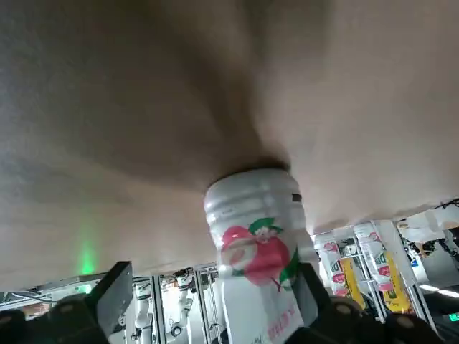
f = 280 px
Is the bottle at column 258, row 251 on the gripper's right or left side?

right

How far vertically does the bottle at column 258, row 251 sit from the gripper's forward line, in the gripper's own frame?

up: 1.0cm

